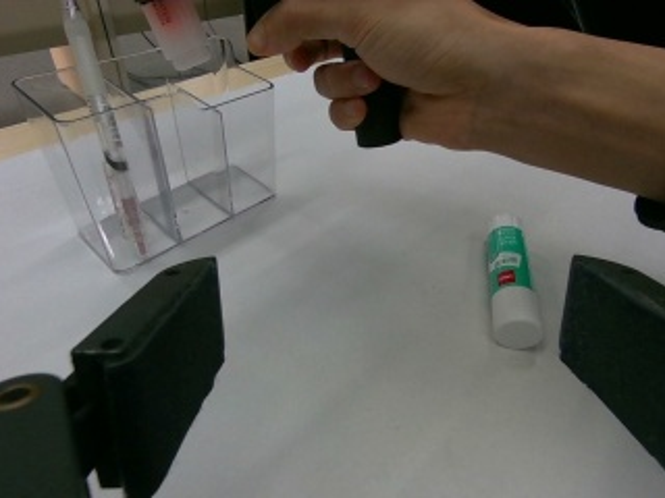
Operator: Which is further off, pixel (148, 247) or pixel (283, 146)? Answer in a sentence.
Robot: In terms of distance to the camera, between pixel (148, 247) and pixel (283, 146) the larger belongs to pixel (283, 146).
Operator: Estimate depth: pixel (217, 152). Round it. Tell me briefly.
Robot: The camera is separated from pixel (217, 152) by 11 inches.
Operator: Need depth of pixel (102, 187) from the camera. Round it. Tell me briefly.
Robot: The distance from the camera to pixel (102, 187) is 9 inches.
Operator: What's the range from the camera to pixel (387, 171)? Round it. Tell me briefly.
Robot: The camera sees pixel (387, 171) at a depth of 15 inches.
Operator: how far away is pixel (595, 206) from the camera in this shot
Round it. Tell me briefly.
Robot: Along the camera's viewing axis, pixel (595, 206) is 14 inches out.
